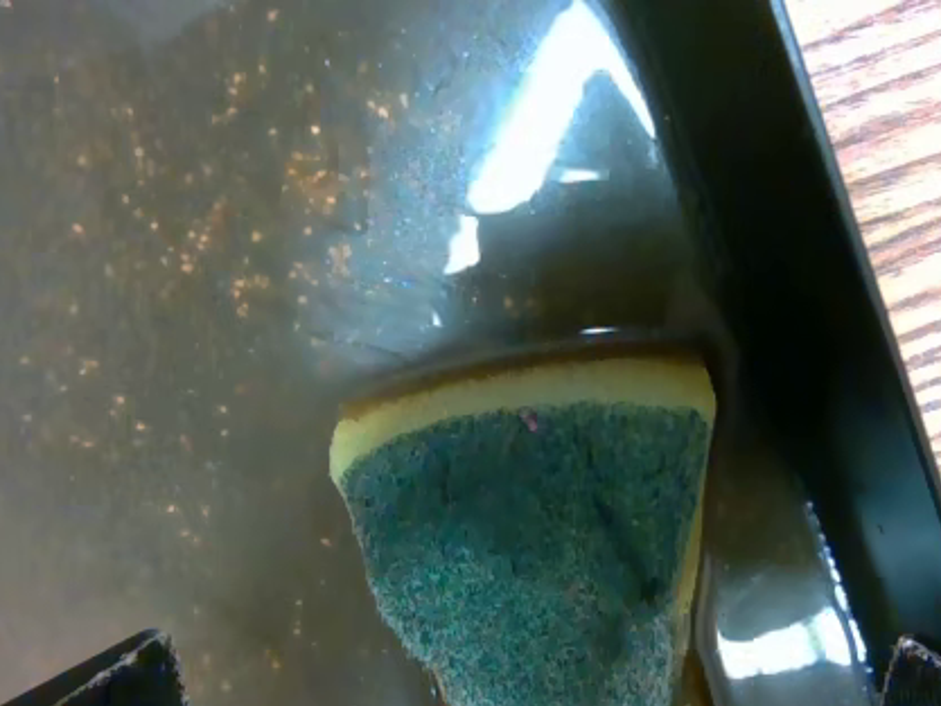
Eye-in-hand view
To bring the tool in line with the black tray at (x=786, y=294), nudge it right.
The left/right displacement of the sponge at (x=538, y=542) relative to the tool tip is 1 millimetre right.
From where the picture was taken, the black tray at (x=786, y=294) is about 115 millimetres away.
